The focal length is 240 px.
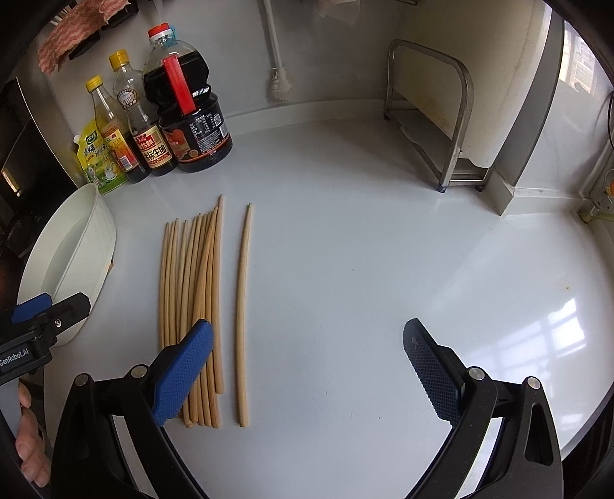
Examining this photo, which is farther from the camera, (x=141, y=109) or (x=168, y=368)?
(x=141, y=109)

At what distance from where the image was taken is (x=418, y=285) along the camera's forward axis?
20.2 centimetres

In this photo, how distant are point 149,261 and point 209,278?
10.8 centimetres

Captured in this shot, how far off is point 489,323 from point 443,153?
232 mm

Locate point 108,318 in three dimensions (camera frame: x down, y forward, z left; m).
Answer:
(0.073, 0.213, 0.253)

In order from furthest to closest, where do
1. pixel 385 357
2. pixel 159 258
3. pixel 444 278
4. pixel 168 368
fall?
pixel 159 258, pixel 444 278, pixel 385 357, pixel 168 368

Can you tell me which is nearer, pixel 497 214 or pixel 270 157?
pixel 497 214

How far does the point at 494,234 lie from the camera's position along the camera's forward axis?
0.221m

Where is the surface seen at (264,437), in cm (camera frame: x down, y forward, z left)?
(14.0, 14.7, 3.5)

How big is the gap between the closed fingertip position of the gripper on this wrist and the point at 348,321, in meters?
0.074

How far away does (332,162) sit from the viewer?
30.6 cm

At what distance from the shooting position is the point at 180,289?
0.219 metres

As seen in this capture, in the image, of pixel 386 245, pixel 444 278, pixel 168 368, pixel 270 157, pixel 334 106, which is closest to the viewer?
pixel 168 368

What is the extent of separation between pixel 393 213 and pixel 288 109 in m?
0.273

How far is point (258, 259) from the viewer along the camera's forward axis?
23.5cm

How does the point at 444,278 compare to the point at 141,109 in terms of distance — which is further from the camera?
the point at 141,109

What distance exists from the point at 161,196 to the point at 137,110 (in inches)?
6.26

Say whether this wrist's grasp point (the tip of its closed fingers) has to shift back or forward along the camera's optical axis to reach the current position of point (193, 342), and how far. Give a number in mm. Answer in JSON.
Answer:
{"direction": "back", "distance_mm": 40}

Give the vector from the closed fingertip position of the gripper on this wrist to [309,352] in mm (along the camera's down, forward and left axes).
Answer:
(38, 54, 0)

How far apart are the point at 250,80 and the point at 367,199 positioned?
0.294 meters

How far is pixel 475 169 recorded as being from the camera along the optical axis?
246 millimetres

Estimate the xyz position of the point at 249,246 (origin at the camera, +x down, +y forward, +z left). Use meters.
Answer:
(-0.016, 0.245, 0.062)

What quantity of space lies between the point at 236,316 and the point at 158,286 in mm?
114

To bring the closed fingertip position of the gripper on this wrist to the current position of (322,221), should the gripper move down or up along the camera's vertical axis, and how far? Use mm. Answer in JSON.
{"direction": "up", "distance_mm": 79}

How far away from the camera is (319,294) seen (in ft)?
0.686

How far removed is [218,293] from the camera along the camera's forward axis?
21.7 cm

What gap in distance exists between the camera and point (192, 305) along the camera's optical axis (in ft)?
0.690
